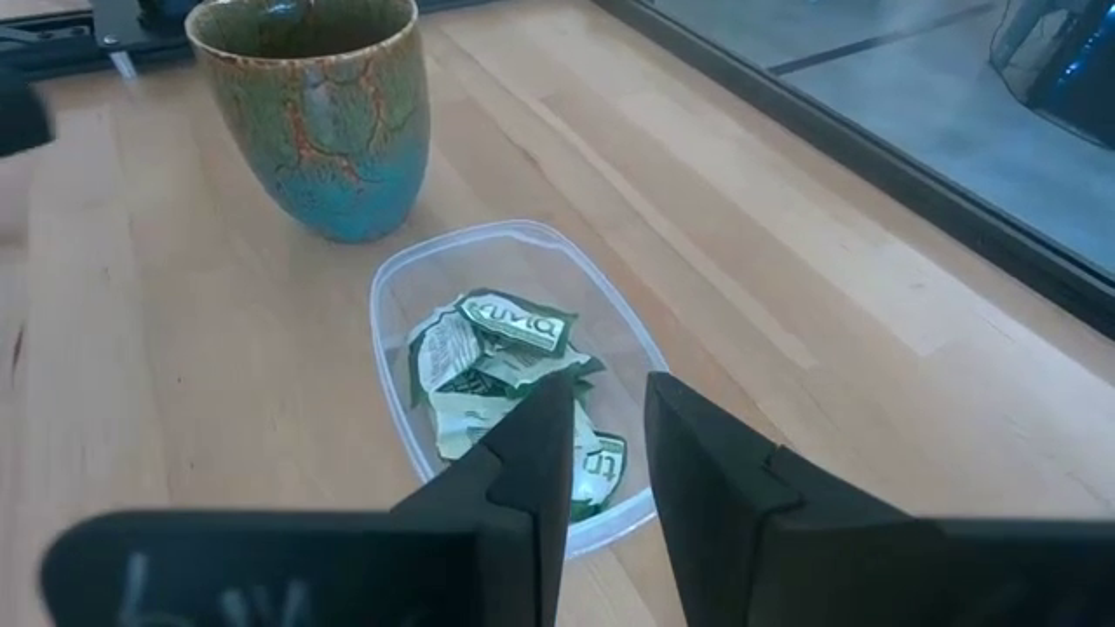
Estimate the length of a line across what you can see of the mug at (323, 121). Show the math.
Actual size ≈ 8.9 cm
Endpoints: (227, 121), (429, 121)
Size in the image = 429 - 227 = 202 px
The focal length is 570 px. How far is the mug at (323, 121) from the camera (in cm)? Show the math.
Distance = focal length * actual size / size in the image = 570 * 8.9 / 202 = 25.1 cm
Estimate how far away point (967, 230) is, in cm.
34.2
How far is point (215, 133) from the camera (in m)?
0.389
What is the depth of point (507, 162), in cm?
37.9
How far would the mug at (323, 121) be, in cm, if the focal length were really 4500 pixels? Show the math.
Distance = focal length * actual size / size in the image = 4500 * 8.9 / 202 = 198.3 cm
